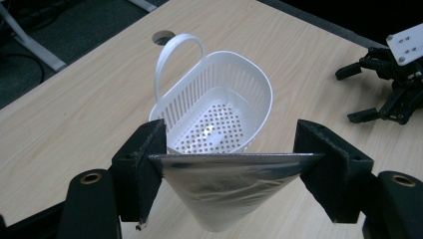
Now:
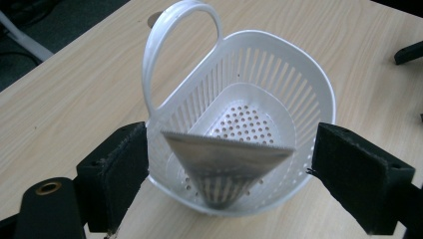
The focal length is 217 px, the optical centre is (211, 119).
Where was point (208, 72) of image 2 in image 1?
[195, 77]
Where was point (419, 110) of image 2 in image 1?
[348, 112]
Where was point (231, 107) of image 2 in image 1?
[213, 104]
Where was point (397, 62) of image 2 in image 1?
[338, 78]
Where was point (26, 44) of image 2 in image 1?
[32, 47]
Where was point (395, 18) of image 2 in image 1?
[342, 45]
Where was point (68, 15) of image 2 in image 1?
[73, 22]
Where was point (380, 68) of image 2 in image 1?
[326, 82]
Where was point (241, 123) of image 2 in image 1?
[219, 117]
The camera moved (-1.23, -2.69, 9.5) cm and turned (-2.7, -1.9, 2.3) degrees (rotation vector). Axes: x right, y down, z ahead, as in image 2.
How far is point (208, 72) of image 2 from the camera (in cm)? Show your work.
In image 1: (195, 77)
Lens distortion: small
With the camera's turn undone = (195, 77) rotated by (2.7, 1.9, -2.3) degrees = (200, 67)
Shift in x = 200 - 208 = -8 px, too small to triangulate
Estimated depth ~ 19.7 cm
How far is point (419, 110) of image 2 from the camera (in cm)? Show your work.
In image 1: (348, 112)
Lens distortion: small
With the camera's turn undone = (348, 112) rotated by (2.7, 1.9, -2.3) degrees = (358, 96)
Shift in x = 358 - 419 = -61 px
Pixels from centre = 358 - 211 = 147 px
Depth = (focal length * move right - pixels from centre * move ahead) / shift = (217 * (-1.23) - 147 * 9.5) / (-61) = (-266.91 - 1396.5) / (-61) = -1663.41 / (-61) = 27.3 cm
